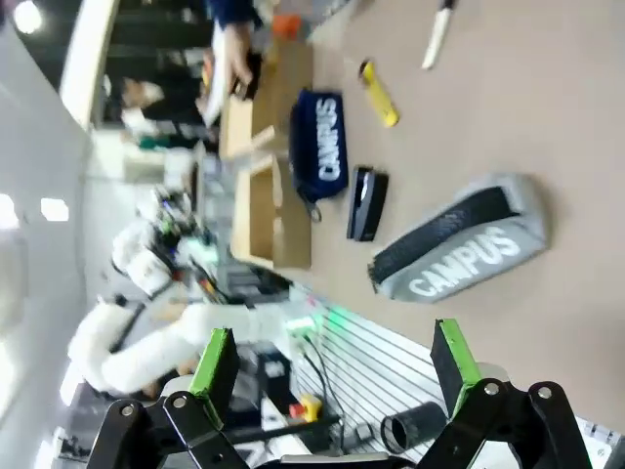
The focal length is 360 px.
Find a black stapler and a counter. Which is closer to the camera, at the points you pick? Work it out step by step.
Black stapler: pixel (366, 202), depth ≈ 52.1 cm
Counter: pixel (557, 117), depth ≈ 27.7 cm
Compare the depths: 27.7 < 52.1
Closer to the camera: counter
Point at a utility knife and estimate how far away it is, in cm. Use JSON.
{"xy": [380, 93], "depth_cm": 51.1}
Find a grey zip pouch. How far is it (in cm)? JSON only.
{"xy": [459, 239], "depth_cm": 31.7}
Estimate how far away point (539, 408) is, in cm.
7.8
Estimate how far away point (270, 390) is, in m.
2.29
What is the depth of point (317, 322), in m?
1.02
